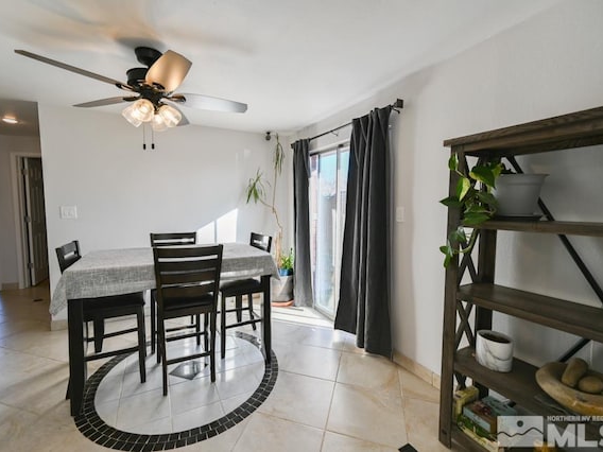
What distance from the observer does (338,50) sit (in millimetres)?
1888

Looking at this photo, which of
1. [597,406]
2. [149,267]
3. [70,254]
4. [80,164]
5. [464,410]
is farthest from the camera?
[80,164]

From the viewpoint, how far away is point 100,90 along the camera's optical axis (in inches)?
97.1

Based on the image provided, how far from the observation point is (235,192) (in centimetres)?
385

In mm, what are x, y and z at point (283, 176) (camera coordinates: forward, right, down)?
(4144, -264, -710)

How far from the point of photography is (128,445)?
5.01 ft

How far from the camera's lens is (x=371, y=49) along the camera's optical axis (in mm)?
1881

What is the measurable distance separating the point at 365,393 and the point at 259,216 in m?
2.59

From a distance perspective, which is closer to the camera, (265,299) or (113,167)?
(265,299)

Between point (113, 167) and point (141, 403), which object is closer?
point (141, 403)

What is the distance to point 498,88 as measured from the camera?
172cm

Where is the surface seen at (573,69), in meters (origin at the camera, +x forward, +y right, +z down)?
(1.43, 1.27, -0.74)

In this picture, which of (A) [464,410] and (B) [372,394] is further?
(B) [372,394]

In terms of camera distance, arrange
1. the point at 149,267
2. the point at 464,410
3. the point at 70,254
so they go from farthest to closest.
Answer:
the point at 70,254
the point at 149,267
the point at 464,410

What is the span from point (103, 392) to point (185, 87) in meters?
2.43

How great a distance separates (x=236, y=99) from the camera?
8.85 ft

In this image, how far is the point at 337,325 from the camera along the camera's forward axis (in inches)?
112

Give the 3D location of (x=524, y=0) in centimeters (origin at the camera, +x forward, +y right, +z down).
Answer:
(145, 107, -108)

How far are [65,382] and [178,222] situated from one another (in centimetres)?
191

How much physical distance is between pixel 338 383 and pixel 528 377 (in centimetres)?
118

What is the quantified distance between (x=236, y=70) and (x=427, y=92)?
140cm

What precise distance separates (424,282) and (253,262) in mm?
1303

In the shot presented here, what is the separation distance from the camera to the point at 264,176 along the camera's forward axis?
13.3 ft
